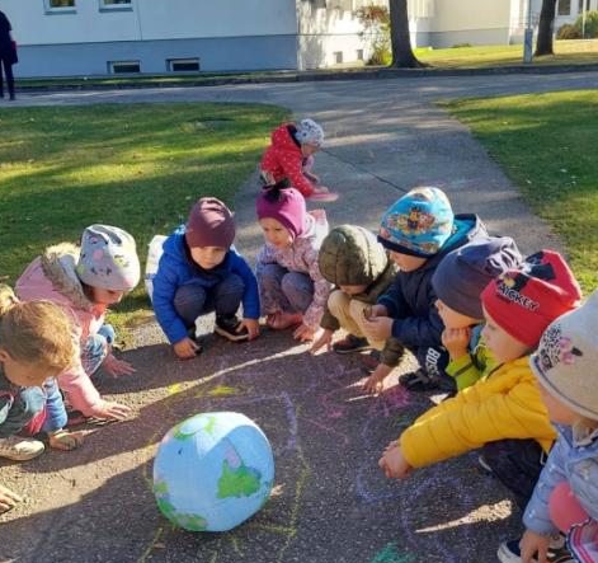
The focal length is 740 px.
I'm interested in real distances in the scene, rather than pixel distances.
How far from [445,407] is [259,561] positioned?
83 cm

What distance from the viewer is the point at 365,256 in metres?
3.57

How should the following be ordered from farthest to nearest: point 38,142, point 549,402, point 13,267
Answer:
point 38,142
point 13,267
point 549,402

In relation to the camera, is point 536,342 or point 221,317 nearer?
point 536,342

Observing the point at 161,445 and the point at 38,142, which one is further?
the point at 38,142

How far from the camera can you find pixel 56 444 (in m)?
3.27

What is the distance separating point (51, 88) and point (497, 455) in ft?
62.9

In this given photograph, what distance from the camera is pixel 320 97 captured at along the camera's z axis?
14585 mm

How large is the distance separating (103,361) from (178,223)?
7.91 feet

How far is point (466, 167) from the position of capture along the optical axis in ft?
25.4

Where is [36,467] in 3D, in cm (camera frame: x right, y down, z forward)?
(-112, 79, 317)

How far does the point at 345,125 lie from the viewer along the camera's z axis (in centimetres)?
1108

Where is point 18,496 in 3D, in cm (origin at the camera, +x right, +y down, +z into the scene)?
(-112, 86, 296)

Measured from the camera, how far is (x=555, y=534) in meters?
2.32

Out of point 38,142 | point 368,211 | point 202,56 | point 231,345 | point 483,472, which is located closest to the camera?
point 483,472

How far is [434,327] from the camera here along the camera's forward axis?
10.7 feet

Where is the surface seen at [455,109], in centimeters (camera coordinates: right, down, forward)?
(250, -274, 1179)

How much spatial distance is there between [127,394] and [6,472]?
74 cm

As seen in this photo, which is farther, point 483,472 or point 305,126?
point 305,126

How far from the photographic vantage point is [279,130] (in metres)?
7.23

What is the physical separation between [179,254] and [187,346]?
1.67ft

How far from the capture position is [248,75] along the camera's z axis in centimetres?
2032

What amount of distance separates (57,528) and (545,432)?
1.79 meters
